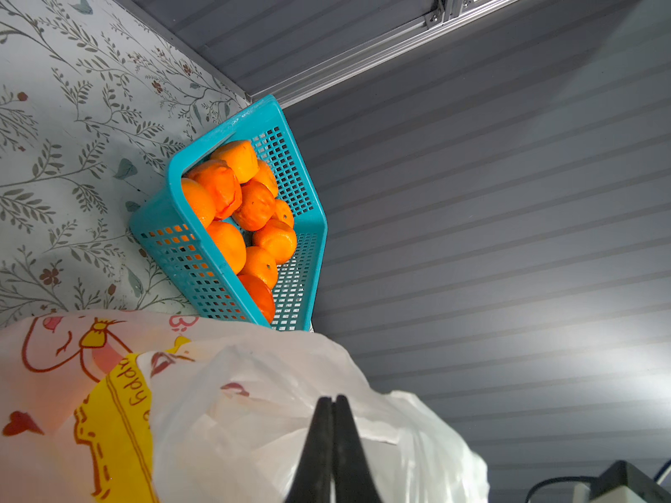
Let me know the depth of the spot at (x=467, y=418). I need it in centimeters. 63.3 centimeters
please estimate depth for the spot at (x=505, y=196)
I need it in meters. 0.586 meters
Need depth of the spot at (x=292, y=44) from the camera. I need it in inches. 21.7 inches
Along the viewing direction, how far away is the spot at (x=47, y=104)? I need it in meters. 0.241 meters
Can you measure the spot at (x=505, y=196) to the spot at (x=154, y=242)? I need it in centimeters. 62.0 centimeters
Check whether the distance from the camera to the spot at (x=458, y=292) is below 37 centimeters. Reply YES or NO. NO
